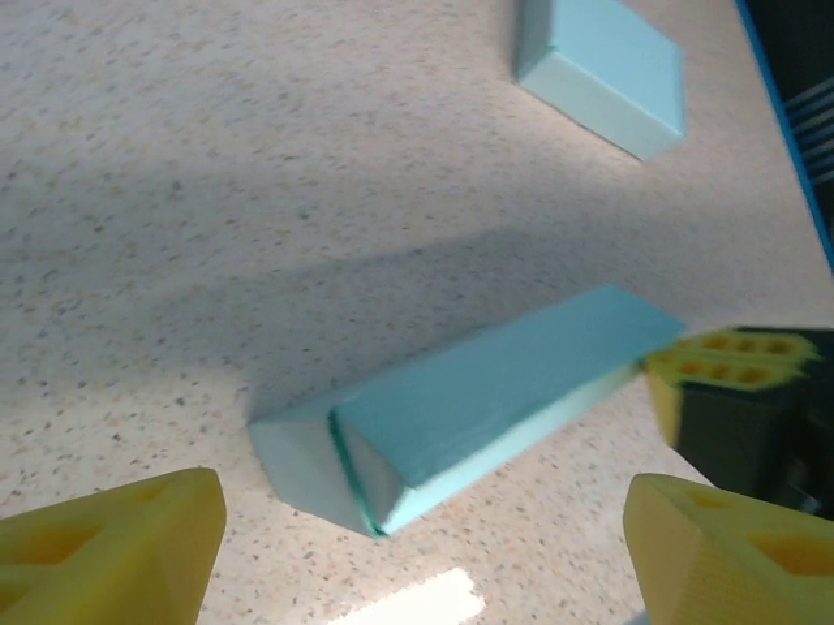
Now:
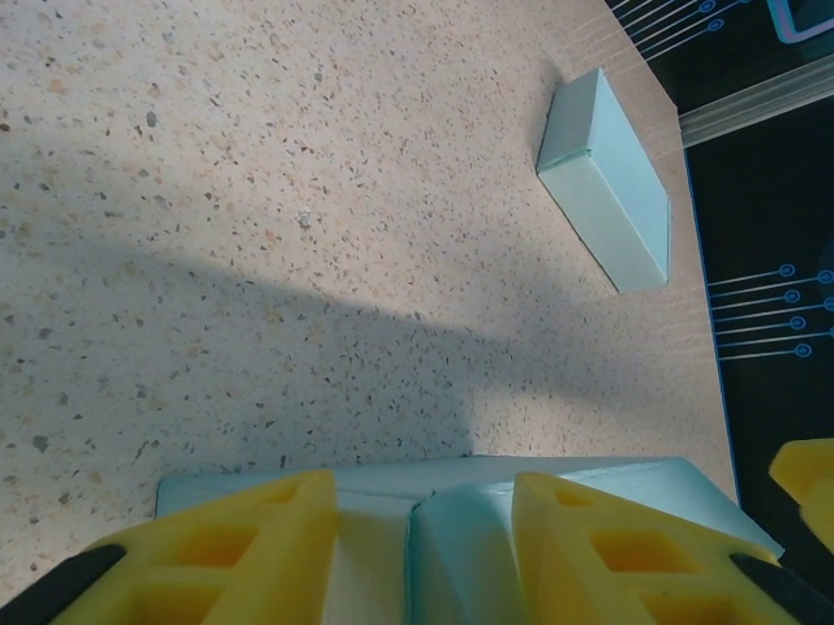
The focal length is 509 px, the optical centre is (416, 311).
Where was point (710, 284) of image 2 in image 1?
[786, 103]
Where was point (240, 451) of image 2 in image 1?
[302, 381]
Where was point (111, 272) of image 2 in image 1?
[186, 293]
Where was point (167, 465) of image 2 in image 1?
[257, 399]
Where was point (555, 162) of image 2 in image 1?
[528, 67]
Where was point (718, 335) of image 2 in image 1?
[804, 156]
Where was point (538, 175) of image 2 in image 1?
[519, 83]
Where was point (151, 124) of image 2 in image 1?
[179, 189]
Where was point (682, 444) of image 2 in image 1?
[753, 285]
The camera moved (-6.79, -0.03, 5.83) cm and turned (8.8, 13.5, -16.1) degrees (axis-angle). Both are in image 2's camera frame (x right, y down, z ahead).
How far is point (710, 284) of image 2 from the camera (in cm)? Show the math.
Match in image 1: (786, 103)
Lens distortion: small
Without the rotation = (786, 103) rotated by (-8.8, -13.5, 16.1) degrees = (644, 286)
Disparity in x = 644 − 710 = -66 px
Pixels from centre = 644 − 416 = 228 px
Depth = (focal length × move right − pixels from centre × move ahead) / disparity = (509 × (-6.79) − 228 × 5.83) / (-66) = (-3456.11 − 1329.24) / (-66) = -4785.35 / (-66) = 72.5 cm
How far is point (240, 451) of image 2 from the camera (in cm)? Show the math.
Match in image 1: (302, 381)
Lens distortion: small
Without the rotation = (302, 381) rotated by (-8.8, -13.5, 16.1) degrees = (133, 415)
Disparity in x = 133 − 240 = -107 px
Pixels from centre = 133 − 416 = -283 px
Depth = (focal length × move right − pixels from centre × move ahead) / disparity = (509 × (-6.79) − (-283) × 5.83) / (-107) = (-3456.11 − (-1649.89)) / (-107) = -1806.22 / (-107) = 16.9 cm
